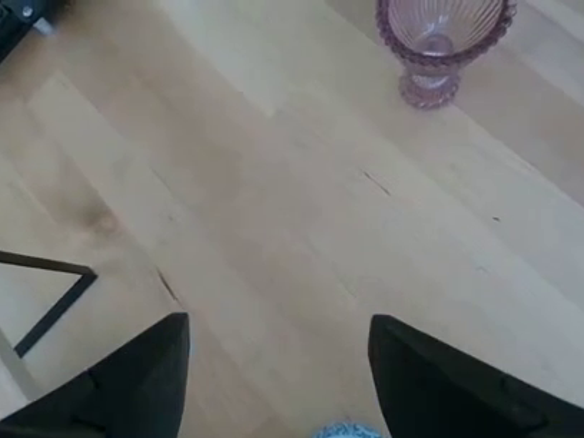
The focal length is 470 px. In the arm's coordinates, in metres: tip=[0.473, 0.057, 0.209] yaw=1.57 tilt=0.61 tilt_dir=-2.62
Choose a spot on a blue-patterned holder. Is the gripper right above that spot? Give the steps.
Blue-patterned holder: at (344, 428)
Going straight down, the gripper lands at: (363, 334)
Gap right in the picture: about -0.010 m
Gap up in the picture: about -0.056 m
Picture right, in the arm's axes = (cos(yaw), sin(yaw)) = (cos(1.57), sin(1.57)) = (0.001, 1.000)
Picture up, in the arm's axes = (-sin(yaw), cos(yaw)) = (-1.000, 0.001)
Move = gap right * picture right + gap up * picture up = -0.010 * (0.001, 1.000) + (-0.056) * (-1.000, 0.001) = (0.056, -0.010) m
Target = tip + move = (0.473, 0.057) + (0.056, -0.010) = (0.529, 0.047) m
Distance to move = sqrt(0.056^2 + (-0.010)^2) = 0.057 m
Lined up (within 0.02 m)? 0.057 >= 0.02, so no
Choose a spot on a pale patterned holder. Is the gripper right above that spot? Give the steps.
Pale patterned holder: at (438, 33)
Going straight down, the gripper lands at: (363, 334)
Gap right in the picture: about 0.054 m
Gap up in the picture: about 0.177 m
Picture right, in the arm's axes = (cos(yaw), sin(yaw)) = (cos(1.57), sin(1.57)) = (0.001, 1.000)
Picture up, in the arm's axes = (-sin(yaw), cos(yaw)) = (-1.000, 0.001)
Move = gap right * picture right + gap up * picture up = 0.054 * (0.001, 1.000) + 0.177 * (-1.000, 0.001) = (-0.177, 0.054) m
Target = tip + move = (0.473, 0.057) + (-0.177, 0.054) = (0.296, 0.111) m
Distance to move = sqrt((-0.177)^2 + 0.054^2) = 0.185 m
Lined up (within 0.02 m)? 0.185 >= 0.02, so no
